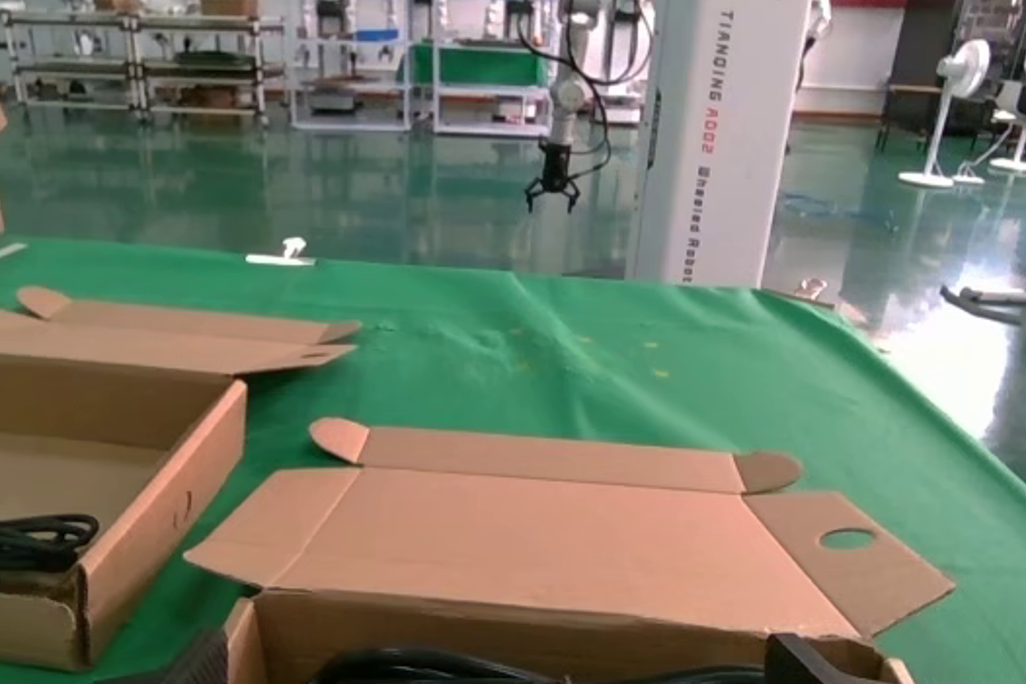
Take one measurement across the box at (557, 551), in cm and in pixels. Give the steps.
Physical size ~ 36.1 cm
Edge pixels: (204, 567), (892, 537)
Apparent size = sqrt((892 - 204)**2 + (567 - 537)**2) = 689 px
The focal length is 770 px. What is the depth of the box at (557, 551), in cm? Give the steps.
Depth = focal length * physical size / apparent size = 770 * 36.1 / 689 = 40.3 cm
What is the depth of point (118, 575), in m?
0.359
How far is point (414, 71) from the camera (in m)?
4.863
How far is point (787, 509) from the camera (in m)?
0.459
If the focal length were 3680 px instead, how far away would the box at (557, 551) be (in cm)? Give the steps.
Depth = focal length * physical size / apparent size = 3680 * 36.1 / 689 = 192.8 cm
